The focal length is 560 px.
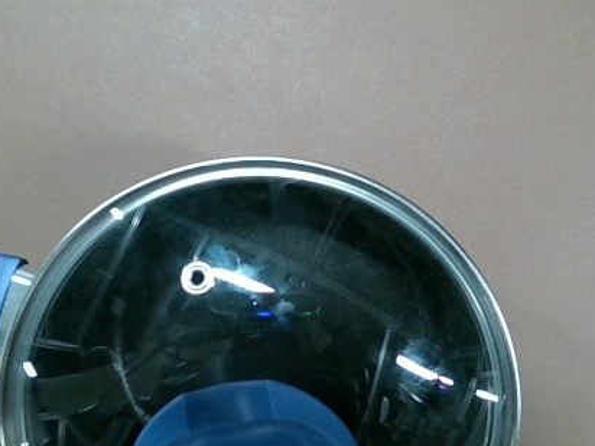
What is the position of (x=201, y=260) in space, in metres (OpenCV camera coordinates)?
(-0.029, 0.011, 0.168)

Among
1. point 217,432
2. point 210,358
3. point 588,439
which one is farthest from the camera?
point 588,439

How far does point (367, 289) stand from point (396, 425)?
41mm

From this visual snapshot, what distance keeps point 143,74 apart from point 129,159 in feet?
0.128

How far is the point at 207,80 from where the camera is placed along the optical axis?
25.4cm

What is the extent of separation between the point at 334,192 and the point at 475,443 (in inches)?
3.47

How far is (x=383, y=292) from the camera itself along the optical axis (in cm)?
17.2

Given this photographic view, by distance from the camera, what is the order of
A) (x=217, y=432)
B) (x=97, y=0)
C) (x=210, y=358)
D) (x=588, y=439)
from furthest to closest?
1. (x=588, y=439)
2. (x=97, y=0)
3. (x=210, y=358)
4. (x=217, y=432)

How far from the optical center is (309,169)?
0.166 metres

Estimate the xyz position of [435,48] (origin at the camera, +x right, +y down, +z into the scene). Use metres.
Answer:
(0.062, -0.079, 0.255)

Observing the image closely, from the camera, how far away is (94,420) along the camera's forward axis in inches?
6.42

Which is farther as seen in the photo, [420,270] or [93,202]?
[93,202]

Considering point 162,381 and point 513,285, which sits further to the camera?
point 513,285

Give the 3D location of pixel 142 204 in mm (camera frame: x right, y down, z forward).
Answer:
(-46, -6, 165)

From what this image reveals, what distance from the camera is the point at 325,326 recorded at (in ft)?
0.544

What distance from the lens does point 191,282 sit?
0.547 feet

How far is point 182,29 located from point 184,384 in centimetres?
16.4

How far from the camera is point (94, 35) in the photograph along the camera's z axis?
0.824 ft

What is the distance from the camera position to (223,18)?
9.90 inches

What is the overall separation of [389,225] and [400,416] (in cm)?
5.7

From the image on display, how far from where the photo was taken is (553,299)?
26.7 centimetres

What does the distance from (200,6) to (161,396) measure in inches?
6.83

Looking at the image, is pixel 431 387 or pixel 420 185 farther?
pixel 420 185
